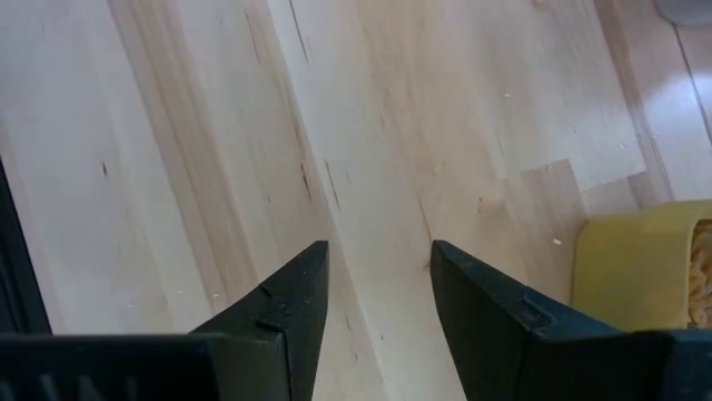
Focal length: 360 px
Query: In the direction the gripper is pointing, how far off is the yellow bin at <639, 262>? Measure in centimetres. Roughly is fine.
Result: For the fingertips to be even with the yellow bin at <639, 262>, the arm must advance 3 centimetres.
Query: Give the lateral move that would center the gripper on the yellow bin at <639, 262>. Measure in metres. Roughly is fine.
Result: The left/right gap between the gripper fingers and the yellow bin at <639, 262> measures 0.10 metres to the right.
